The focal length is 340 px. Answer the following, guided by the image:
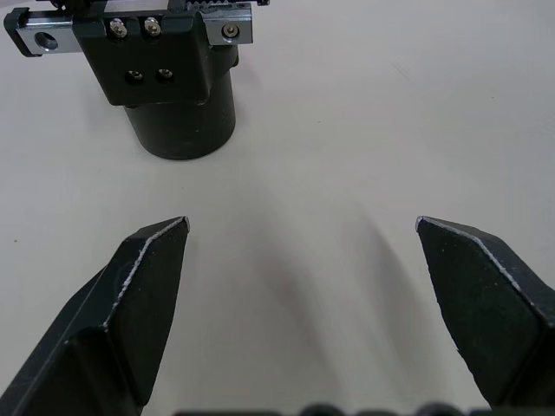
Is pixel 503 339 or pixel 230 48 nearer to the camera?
pixel 503 339

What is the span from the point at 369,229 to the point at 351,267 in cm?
1.9

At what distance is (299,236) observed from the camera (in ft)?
0.445

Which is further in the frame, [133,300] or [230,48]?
[230,48]

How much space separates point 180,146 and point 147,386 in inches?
4.08

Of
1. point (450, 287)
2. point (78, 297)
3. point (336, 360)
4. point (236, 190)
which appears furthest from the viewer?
point (236, 190)

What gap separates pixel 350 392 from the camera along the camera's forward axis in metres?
0.106

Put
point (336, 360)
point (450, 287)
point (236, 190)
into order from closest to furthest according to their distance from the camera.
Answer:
point (450, 287) < point (336, 360) < point (236, 190)

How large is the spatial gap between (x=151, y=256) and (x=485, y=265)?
2.75 inches

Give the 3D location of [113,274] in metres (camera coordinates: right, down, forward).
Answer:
(-0.032, 0.013, 0.066)

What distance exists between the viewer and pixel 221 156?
0.161 metres

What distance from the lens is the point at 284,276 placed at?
0.126 meters

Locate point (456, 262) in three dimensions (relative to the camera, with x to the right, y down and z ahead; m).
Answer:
(0.042, 0.013, 0.080)

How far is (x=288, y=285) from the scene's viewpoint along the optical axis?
125mm

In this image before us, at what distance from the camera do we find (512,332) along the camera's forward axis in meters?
0.062

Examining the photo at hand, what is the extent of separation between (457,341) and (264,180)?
9.6cm

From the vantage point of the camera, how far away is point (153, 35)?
0.322ft

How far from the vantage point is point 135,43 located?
0.321 feet

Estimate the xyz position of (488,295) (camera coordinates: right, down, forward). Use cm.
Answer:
(4.3, 1.8, 6.8)

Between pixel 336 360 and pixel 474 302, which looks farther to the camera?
pixel 336 360

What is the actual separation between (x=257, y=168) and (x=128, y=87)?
6.4cm

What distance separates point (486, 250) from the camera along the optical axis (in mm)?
71
